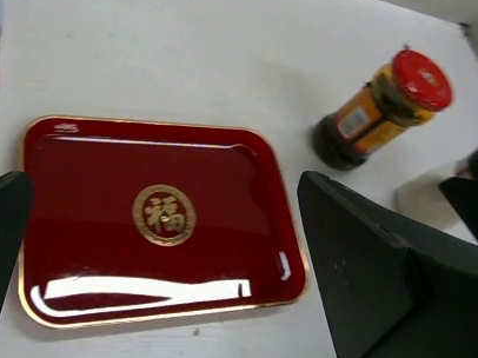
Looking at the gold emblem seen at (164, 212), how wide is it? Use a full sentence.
The gold emblem seen at (164, 212) is roughly 2.2 inches across.
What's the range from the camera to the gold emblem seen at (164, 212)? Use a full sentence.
By my estimate, the gold emblem seen at (164, 212) is 15.5 inches from the camera.
